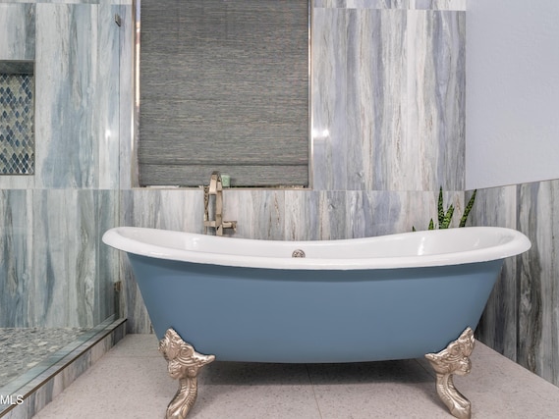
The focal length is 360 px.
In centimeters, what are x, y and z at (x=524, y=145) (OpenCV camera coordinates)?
(103, -27, 156)

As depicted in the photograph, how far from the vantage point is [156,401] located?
121 cm

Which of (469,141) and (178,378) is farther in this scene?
(469,141)

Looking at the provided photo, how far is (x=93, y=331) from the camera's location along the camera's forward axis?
1.62m

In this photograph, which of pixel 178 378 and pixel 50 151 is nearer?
pixel 178 378

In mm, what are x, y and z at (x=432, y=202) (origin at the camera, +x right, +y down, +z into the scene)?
(847, -38, 2019)

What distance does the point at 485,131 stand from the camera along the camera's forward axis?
1.83 metres

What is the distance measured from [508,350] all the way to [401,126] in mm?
1202

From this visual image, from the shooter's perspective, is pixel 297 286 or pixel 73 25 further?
pixel 73 25

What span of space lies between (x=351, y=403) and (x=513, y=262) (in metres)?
0.95

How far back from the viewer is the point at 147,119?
6.29 feet

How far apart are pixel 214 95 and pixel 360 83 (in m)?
0.80

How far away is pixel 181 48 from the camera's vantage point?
75.9 inches

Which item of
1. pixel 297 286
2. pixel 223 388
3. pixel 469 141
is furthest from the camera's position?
pixel 469 141

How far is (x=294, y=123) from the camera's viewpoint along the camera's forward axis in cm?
199

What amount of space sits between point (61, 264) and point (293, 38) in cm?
164

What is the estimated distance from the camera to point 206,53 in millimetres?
1937

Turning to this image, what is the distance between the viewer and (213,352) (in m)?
1.15

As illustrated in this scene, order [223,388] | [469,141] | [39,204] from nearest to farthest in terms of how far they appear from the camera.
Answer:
[223,388], [39,204], [469,141]

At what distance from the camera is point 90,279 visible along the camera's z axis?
1.67m

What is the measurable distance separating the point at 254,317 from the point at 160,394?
1.60ft

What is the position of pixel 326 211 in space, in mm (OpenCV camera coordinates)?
(254, 11, 1958)

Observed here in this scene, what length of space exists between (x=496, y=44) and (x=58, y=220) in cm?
220
